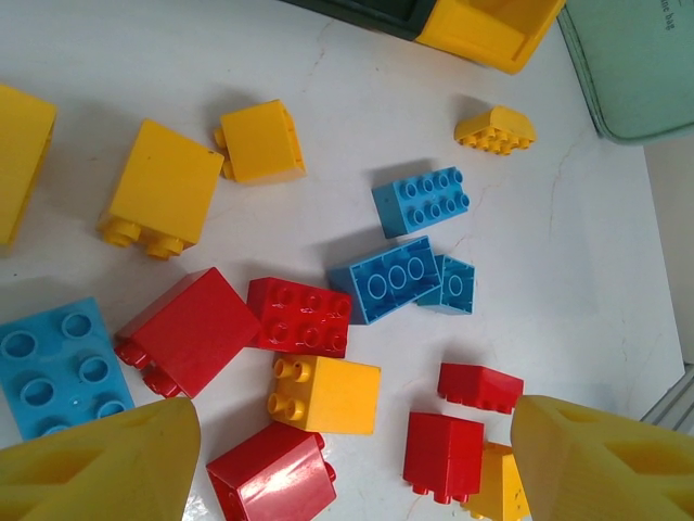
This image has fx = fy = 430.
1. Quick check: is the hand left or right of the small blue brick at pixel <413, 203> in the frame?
left
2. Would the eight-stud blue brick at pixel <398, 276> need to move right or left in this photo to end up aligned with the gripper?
left
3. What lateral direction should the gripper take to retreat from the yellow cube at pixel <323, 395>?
right
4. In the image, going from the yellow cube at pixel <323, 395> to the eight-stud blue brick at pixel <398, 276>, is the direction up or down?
up
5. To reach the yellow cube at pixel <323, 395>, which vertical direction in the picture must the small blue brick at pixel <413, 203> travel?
down
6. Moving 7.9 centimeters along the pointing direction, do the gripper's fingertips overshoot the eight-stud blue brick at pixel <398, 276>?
No.
